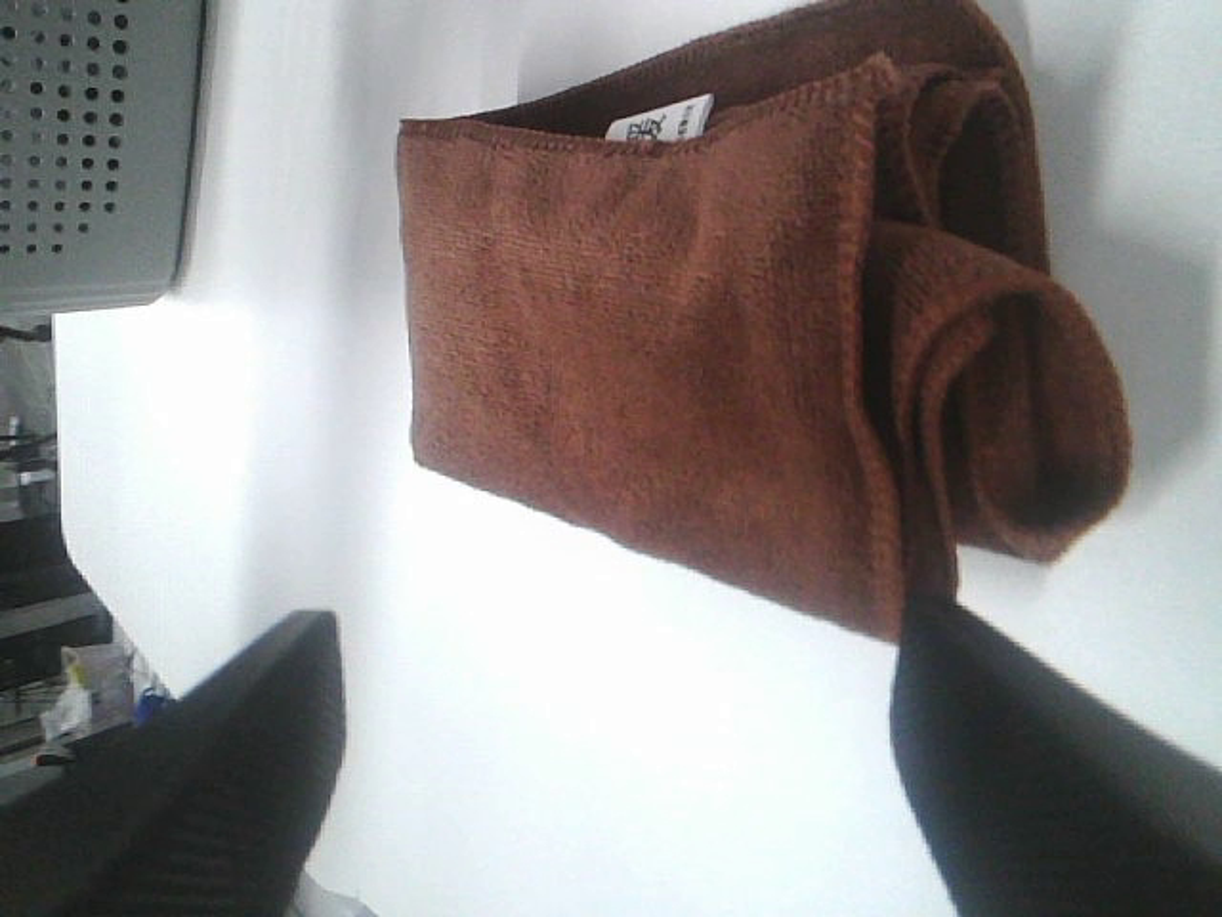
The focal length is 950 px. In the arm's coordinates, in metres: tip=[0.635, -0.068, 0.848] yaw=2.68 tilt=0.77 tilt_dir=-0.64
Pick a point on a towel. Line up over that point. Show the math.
Towel: pixel (726, 327)
Going straight down, the gripper lands at: (971, 483)
Error right in the picture ≈ -0.026 m
Error up in the picture ≈ 0.035 m
Picture right, in the arm's axes = (cos(yaw), sin(yaw)) = (cos(2.68), sin(2.68)) = (-0.895, 0.445)
Picture up, in the arm's axes = (-sin(yaw), cos(yaw)) = (-0.445, -0.895)
Move = error right · picture right + error up · picture up = -0.026 · (-0.895, 0.445) + 0.035 · (-0.445, -0.895) = (0.008, -0.043) m
Target = tip + move = (0.635, -0.068) + (0.008, -0.043) = (0.643, -0.111) m
Distance to move = √(0.008² + (-0.043)²) = 0.044 m
Lined up already (within 0.02 m)? 0.044 ≥ 0.02, so no
